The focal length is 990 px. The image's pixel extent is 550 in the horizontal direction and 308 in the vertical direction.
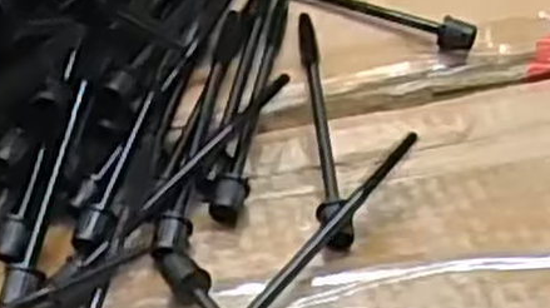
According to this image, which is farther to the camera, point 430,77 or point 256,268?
point 430,77

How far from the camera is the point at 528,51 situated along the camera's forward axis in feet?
1.145

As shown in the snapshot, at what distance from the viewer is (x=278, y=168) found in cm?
31.5

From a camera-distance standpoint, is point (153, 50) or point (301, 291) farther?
point (153, 50)

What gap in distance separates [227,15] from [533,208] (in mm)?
123

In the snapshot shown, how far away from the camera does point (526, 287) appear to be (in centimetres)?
27.2

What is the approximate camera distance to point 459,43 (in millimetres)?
337

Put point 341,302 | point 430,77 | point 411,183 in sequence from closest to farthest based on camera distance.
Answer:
point 341,302 < point 411,183 < point 430,77

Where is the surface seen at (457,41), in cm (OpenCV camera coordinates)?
(6.2, -3.8, 33.7)

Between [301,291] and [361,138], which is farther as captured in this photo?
[361,138]

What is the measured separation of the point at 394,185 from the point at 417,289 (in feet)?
0.139

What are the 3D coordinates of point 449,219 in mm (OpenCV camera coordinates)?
(52, 20, 293)

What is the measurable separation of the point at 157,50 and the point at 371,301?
109 mm

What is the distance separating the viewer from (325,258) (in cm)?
28.2

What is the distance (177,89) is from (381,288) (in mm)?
97

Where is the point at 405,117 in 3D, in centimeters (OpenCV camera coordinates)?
(4.4, -1.2, 33.4)

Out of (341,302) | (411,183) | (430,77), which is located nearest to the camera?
(341,302)

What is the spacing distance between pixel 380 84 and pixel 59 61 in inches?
4.11

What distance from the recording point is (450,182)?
12.01 inches

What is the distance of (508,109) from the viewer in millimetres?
337

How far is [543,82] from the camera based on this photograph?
347mm

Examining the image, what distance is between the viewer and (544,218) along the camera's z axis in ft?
0.955
